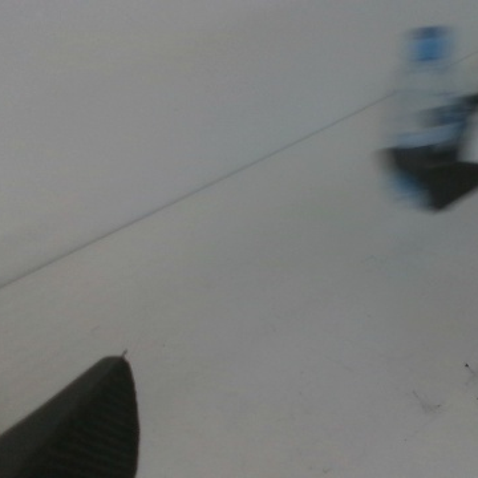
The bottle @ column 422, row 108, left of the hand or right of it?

Right.

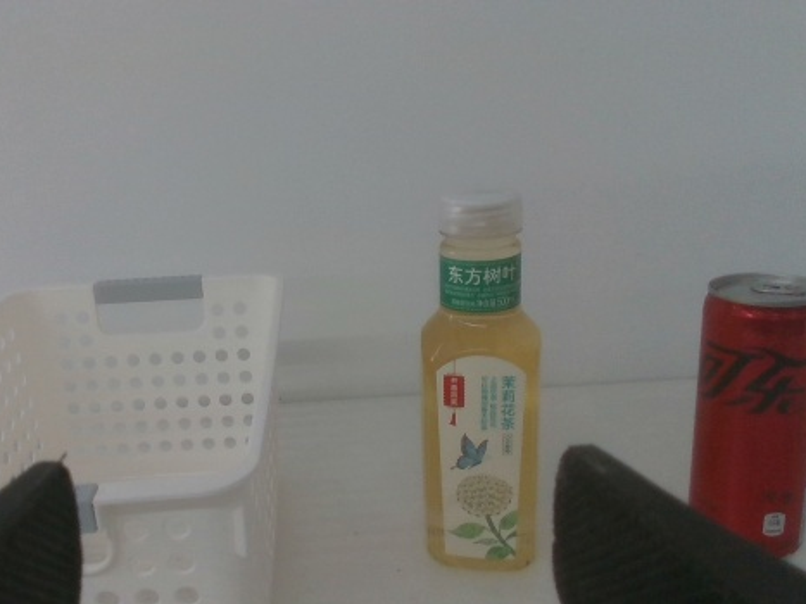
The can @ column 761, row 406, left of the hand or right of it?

Right.

